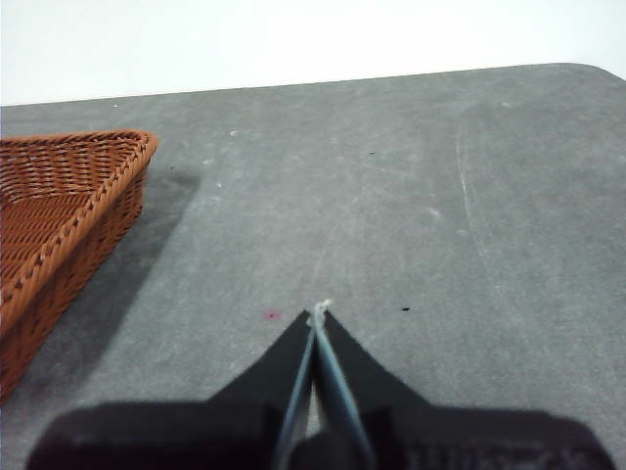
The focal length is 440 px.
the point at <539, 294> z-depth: 29.2 cm
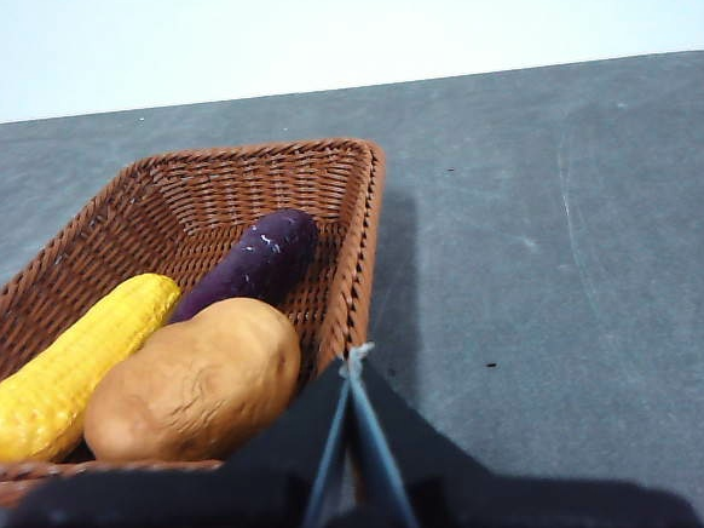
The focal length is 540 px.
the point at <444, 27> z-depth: 66.7 cm
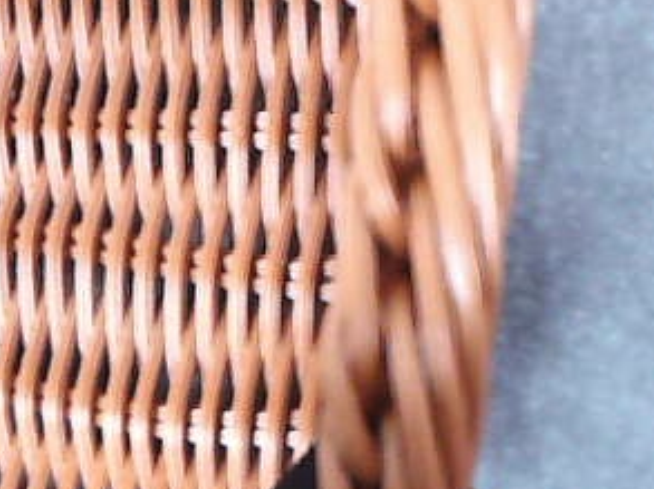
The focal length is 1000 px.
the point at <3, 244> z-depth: 16.4 cm
